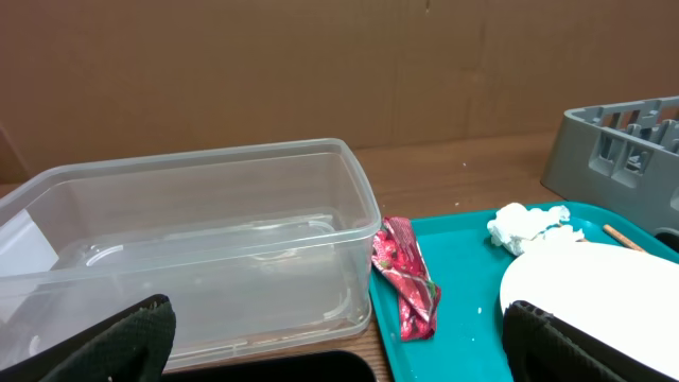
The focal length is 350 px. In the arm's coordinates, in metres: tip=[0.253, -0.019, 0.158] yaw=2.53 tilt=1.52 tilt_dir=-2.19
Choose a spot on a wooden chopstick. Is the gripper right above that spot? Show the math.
Wooden chopstick: at (611, 231)
Going straight down, the gripper lands: below the picture
Error right in the picture ≈ 0.296 m
Error up in the picture ≈ 0.241 m
Picture right, in the arm's axes = (cos(yaw), sin(yaw)) = (cos(2.53), sin(2.53)) = (-0.819, 0.574)
Picture up, in the arm's axes = (-sin(yaw), cos(yaw)) = (-0.574, -0.819)
Move = error right × picture right + error up × picture up = 0.296 × (-0.819, 0.574) + 0.241 × (-0.574, -0.819) = (-0.381, -0.027) m
Target = tip + move = (0.253, -0.019) + (-0.381, -0.027) = (-0.128, -0.046) m
Distance to move = √((-0.381)² + (-0.027)²) = 0.382 m
Lined up (within 0.02 m)? 0.382 ≥ 0.02, so no
